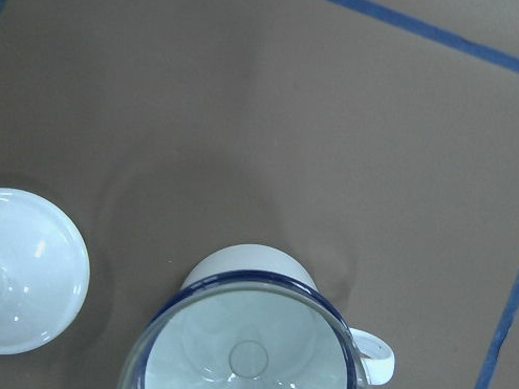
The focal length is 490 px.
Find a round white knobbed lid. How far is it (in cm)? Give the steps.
Pixel: (18, 264)
Endpoints: (18, 190), (18, 352)
Size in pixels = 352 − 190 = 162 px
True size ≈ 10.3 cm
Depth = focal length × true size / size in pixels = 490 × 10.3 / 162 = 31.2 cm
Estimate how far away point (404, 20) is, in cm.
32.6
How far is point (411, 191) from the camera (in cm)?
33.3
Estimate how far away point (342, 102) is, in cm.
32.7
